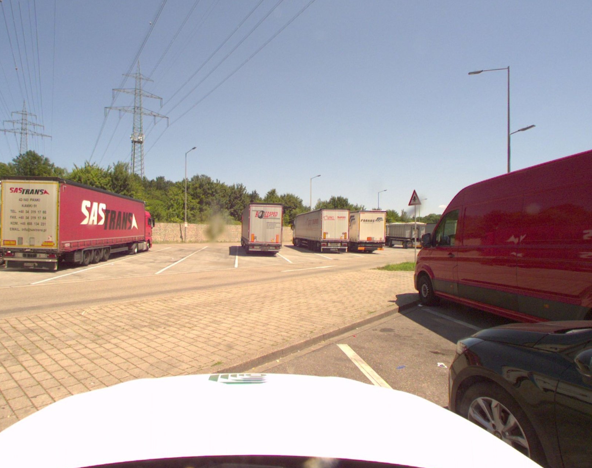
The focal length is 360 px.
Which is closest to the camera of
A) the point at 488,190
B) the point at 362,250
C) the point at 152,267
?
the point at 488,190

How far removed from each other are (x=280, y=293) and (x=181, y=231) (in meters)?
40.8

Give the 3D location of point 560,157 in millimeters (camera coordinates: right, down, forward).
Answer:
(3263, -951, 5239)

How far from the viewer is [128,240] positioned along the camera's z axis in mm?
22634

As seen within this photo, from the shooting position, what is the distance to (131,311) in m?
6.22

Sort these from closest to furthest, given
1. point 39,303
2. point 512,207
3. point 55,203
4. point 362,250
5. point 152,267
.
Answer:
point 512,207, point 39,303, point 55,203, point 152,267, point 362,250

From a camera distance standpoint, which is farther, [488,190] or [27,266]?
[27,266]

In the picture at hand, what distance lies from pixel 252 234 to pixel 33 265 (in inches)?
603

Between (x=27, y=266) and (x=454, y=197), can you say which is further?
(x=27, y=266)

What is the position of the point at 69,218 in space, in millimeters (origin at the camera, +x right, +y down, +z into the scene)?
(-9793, -691, 13892)

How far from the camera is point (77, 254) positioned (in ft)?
50.0

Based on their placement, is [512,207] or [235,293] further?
[235,293]

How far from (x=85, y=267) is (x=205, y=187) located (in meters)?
41.1

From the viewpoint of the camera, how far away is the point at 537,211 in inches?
216

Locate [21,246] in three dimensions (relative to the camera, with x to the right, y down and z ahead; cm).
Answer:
(-1163, 50, 1321)

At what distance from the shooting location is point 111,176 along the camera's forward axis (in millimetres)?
41561

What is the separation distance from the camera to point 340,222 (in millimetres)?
33163

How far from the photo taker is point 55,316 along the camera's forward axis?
18.4 feet

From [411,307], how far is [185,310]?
16.3 ft

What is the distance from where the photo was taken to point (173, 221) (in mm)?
48346

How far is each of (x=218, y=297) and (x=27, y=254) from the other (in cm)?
1098

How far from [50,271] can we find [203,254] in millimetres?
13795

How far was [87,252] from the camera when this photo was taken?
645 inches
